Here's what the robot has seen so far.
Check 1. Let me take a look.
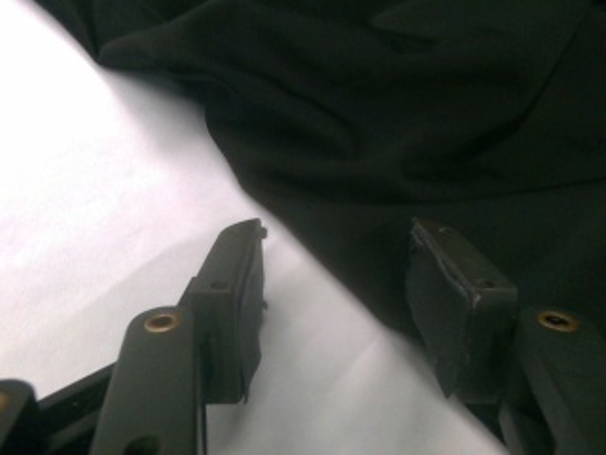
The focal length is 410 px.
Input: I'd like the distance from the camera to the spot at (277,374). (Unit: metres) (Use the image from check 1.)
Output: 0.103 m
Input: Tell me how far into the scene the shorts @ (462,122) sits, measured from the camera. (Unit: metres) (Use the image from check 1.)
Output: 0.136 m
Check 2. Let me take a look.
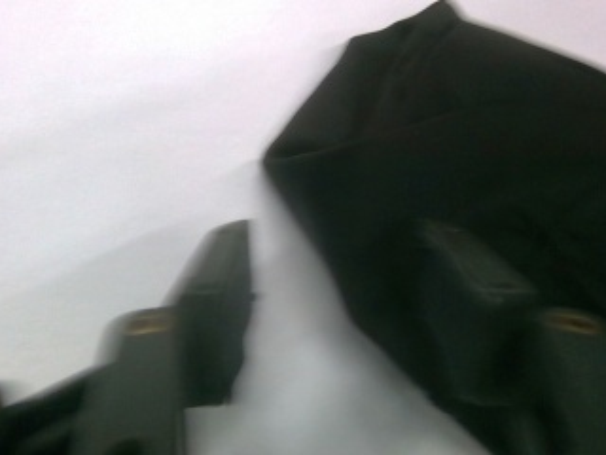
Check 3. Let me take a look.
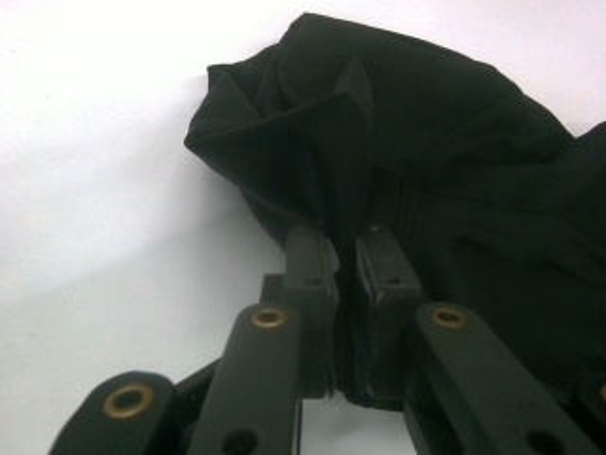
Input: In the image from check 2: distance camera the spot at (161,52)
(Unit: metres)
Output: 0.157 m
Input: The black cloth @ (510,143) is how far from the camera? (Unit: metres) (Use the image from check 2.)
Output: 0.168 m
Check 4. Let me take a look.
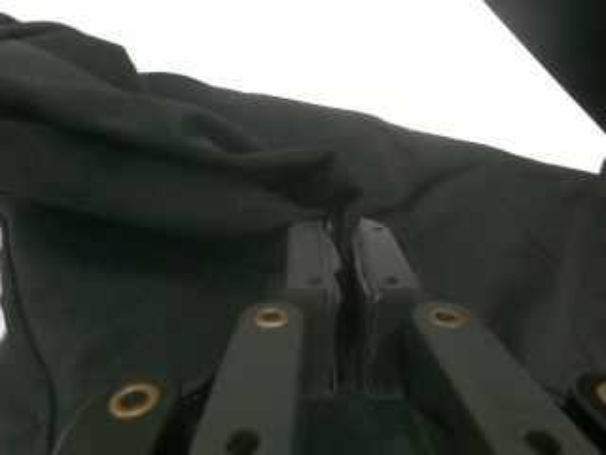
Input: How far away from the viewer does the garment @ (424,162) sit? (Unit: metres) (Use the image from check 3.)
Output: 0.174 m
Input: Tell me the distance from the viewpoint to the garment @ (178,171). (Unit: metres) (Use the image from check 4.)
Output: 0.160 m
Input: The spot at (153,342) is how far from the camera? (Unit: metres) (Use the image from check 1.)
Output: 0.064 m
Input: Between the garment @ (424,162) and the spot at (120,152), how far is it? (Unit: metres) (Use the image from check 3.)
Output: 0.122 m
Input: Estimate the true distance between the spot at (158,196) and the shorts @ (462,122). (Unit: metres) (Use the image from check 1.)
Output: 0.100 m
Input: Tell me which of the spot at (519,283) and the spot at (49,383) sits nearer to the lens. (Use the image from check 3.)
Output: the spot at (49,383)
